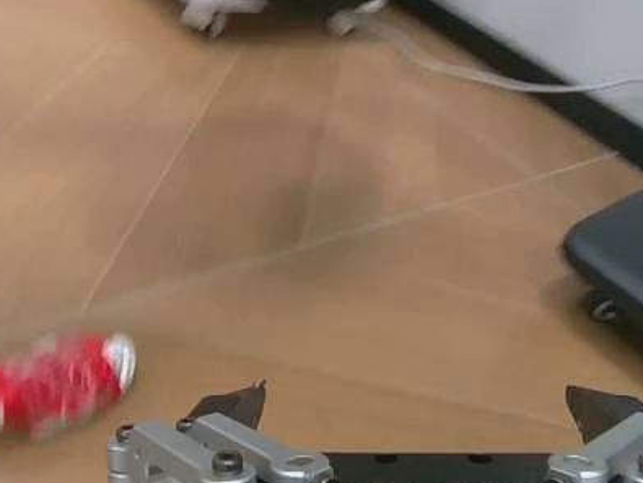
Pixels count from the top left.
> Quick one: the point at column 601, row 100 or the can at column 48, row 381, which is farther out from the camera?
The point at column 601, row 100 is the more distant one.
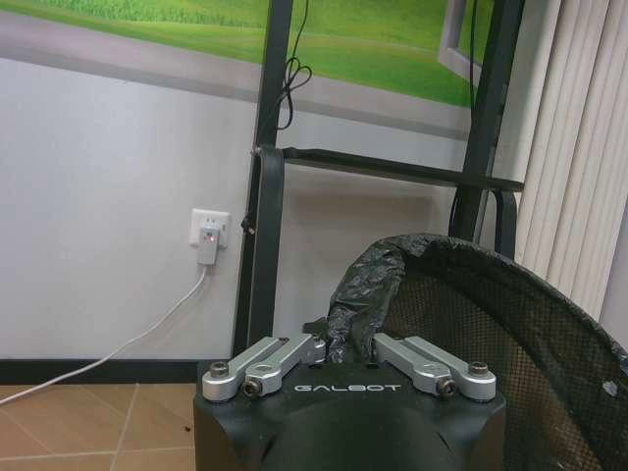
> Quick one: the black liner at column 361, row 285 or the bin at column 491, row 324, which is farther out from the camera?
The bin is the more distant one.
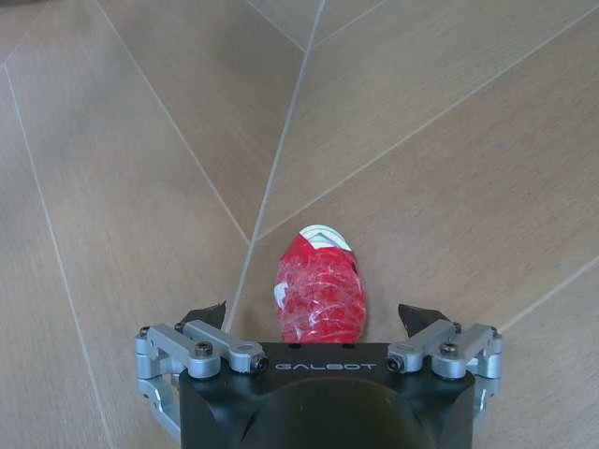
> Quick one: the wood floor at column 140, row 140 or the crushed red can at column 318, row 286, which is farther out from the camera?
The wood floor is the more distant one.
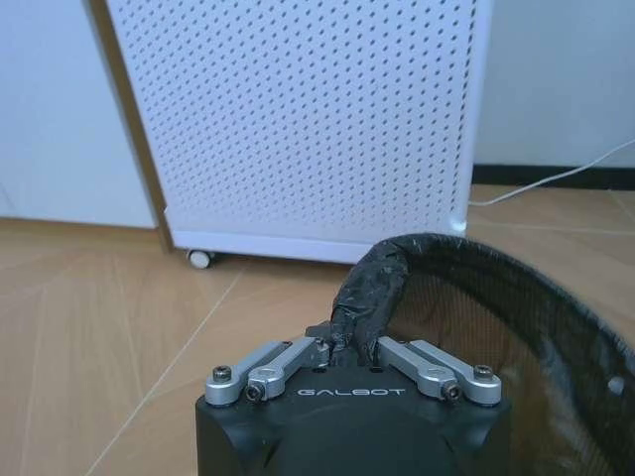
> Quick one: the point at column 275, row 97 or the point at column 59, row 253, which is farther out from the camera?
The point at column 59, row 253 is the more distant one.
